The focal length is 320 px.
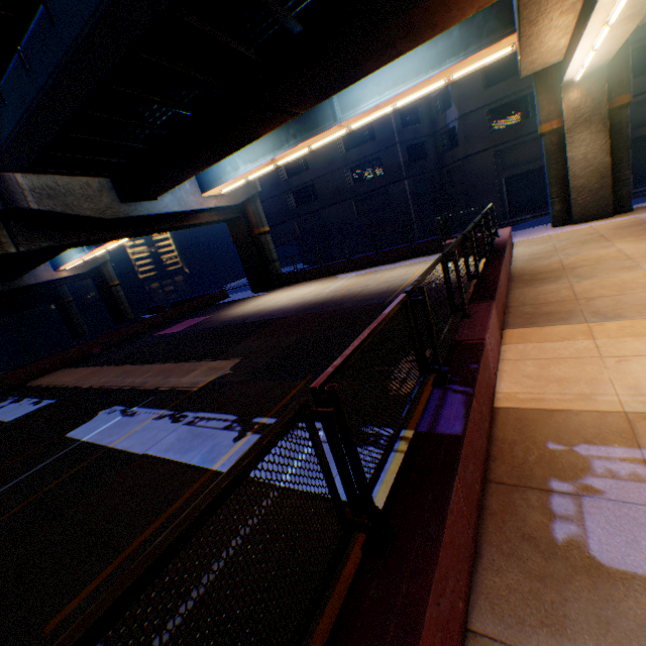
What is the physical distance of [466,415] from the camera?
3.41 meters

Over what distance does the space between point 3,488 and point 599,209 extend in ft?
76.5

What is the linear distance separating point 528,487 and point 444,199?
104 ft

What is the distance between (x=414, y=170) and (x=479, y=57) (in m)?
17.6

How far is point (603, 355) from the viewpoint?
208 inches

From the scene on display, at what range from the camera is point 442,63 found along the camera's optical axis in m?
12.5

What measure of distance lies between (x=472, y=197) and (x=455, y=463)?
2942cm

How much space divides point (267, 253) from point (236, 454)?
74.3 feet

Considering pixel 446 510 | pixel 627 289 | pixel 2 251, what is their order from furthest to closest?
pixel 2 251 > pixel 627 289 > pixel 446 510

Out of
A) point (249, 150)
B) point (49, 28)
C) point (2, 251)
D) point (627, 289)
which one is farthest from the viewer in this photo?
point (249, 150)

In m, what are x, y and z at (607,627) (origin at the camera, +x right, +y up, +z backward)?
(2.02, -2.16, -2.29)

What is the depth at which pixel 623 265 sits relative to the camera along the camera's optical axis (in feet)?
28.9

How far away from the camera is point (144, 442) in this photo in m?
7.14

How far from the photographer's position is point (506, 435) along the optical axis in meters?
4.27

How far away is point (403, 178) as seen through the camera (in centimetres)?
2930

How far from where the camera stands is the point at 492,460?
395 centimetres

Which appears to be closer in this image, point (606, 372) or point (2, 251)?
point (606, 372)

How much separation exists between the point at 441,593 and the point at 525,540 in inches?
54.5

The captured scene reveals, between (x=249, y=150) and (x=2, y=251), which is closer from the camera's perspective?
(x=2, y=251)

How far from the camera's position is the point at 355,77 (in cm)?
1079

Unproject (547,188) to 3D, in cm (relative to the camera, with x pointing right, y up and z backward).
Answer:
(1129, 677, -1623)

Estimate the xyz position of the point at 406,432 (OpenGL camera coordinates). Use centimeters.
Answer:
(126, -166, -491)
